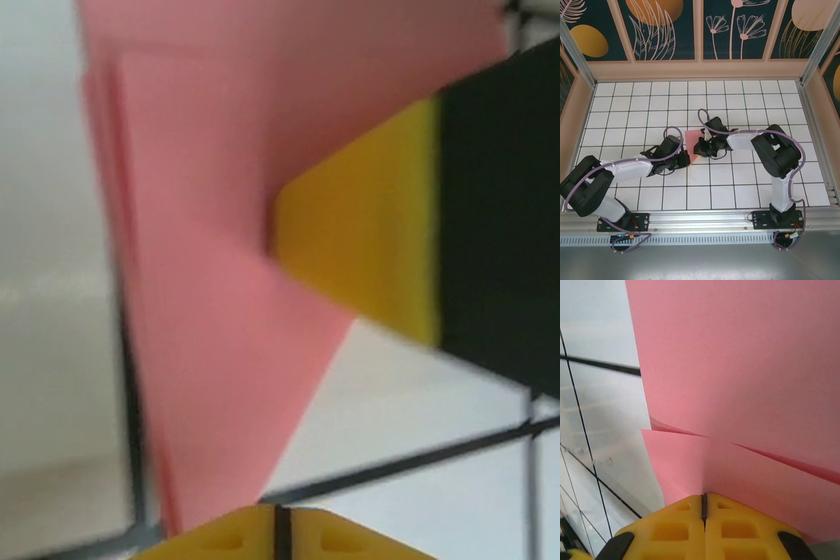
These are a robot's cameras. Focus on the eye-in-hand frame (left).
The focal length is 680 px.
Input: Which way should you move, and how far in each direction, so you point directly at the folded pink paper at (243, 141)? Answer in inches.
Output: Left 0.3in, up 1.7in.
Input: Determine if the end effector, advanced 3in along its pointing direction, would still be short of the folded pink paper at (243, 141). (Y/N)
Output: N.
